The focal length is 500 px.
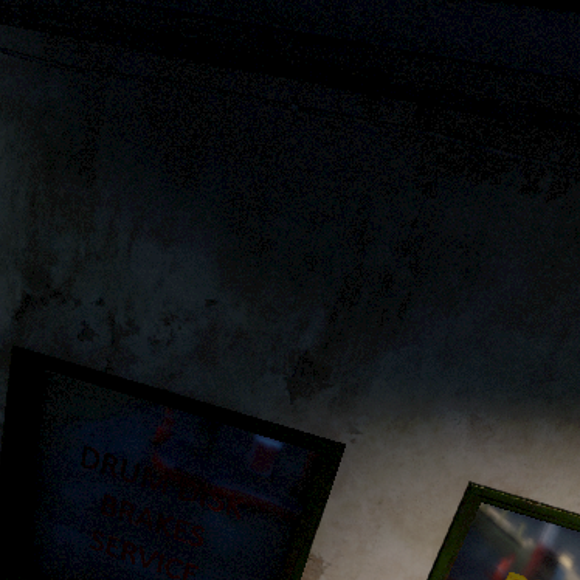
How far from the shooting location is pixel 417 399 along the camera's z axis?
2.29 metres

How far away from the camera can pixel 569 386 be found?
225 centimetres

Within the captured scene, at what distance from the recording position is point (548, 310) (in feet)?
7.26

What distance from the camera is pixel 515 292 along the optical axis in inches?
87.0

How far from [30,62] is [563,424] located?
280 cm

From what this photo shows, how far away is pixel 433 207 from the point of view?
2.18 m

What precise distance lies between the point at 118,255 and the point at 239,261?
58 centimetres

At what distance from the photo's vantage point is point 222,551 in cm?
252

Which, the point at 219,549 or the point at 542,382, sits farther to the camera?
the point at 219,549

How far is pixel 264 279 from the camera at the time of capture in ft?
7.40

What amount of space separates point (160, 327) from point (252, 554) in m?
1.31

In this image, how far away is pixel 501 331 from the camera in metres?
2.23

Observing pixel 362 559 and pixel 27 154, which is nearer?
pixel 27 154

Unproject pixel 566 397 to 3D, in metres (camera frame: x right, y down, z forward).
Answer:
(1.13, 0.47, 2.25)

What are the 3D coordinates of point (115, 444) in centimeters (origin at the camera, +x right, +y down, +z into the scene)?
(-94, 83, 247)

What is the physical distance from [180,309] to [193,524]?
1195 millimetres

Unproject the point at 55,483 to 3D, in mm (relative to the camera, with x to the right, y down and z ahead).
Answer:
(-1325, 1090, 2527)

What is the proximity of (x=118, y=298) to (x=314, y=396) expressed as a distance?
3.41 ft

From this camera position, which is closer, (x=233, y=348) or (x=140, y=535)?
(x=233, y=348)

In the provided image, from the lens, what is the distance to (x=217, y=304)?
2.28 metres

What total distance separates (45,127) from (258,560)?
7.88 ft
